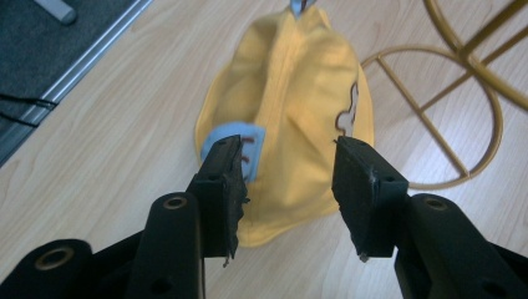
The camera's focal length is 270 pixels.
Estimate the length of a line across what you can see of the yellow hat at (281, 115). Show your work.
Actual size ≈ 17.8 cm
Endpoints: (245, 34), (326, 214)
Size in the image = √((326 - 245)² + (214 - 34)²) = 197 px
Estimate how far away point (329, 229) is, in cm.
26.4
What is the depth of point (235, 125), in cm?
16.5
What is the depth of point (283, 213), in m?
0.22
